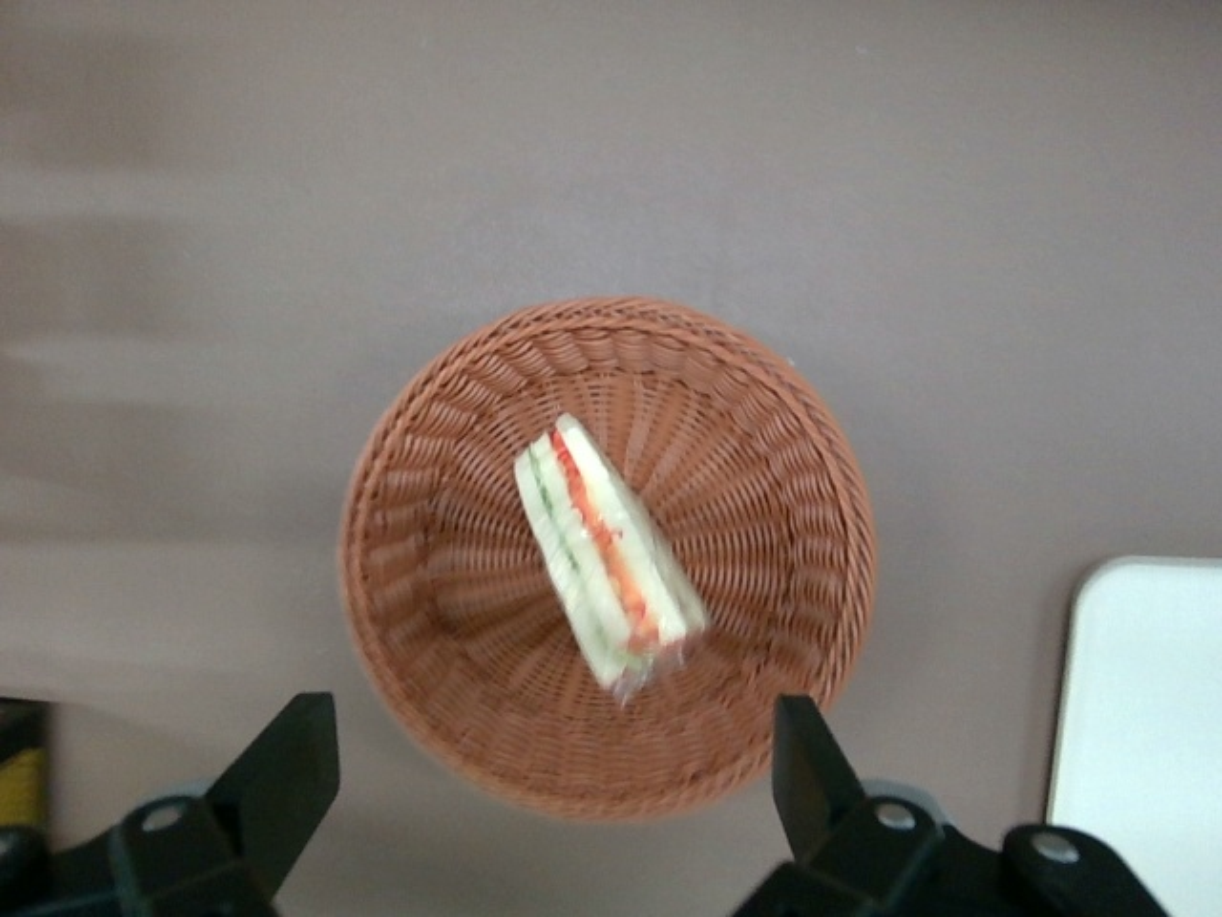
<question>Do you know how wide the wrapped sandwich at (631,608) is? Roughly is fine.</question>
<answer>6cm</answer>
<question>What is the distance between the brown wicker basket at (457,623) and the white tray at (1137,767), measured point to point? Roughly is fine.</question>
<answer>45cm</answer>
